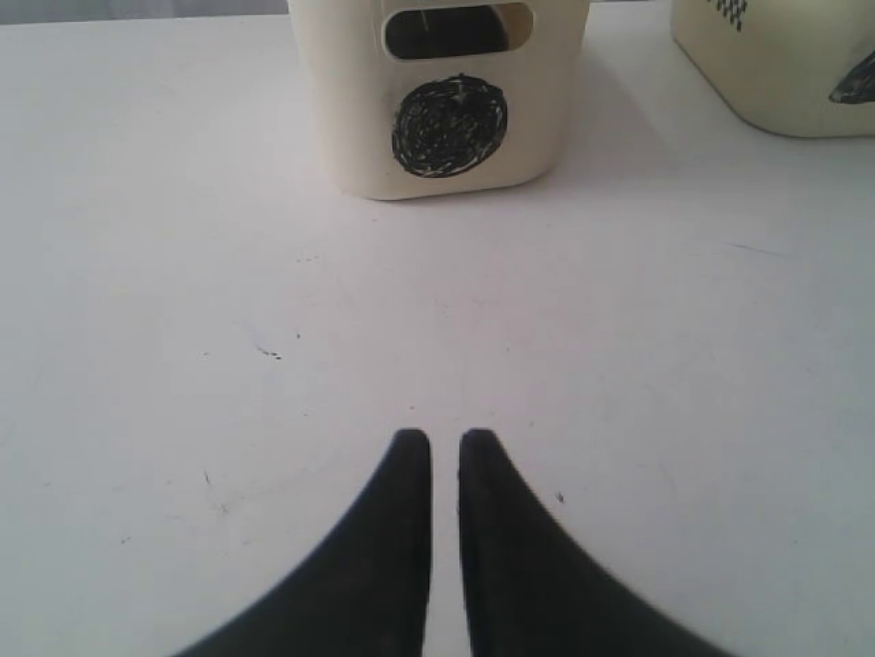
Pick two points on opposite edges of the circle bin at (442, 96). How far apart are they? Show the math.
Real size ~ 14.7 cm
Edges: (313, 99), (570, 99)
Size in pixels = 570 - 313 = 257 px
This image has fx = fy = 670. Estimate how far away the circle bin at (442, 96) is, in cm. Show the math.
Distance from the camera = focal length * real size / size in pixels = 670 * 14.7 / 257 = 38.3 cm
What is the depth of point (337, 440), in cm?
28.1
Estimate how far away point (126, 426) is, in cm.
28.7
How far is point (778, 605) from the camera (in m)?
0.23
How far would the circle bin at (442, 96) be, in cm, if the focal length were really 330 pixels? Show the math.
Distance from the camera = focal length * real size / size in pixels = 330 * 14.7 / 257 = 18.9 cm
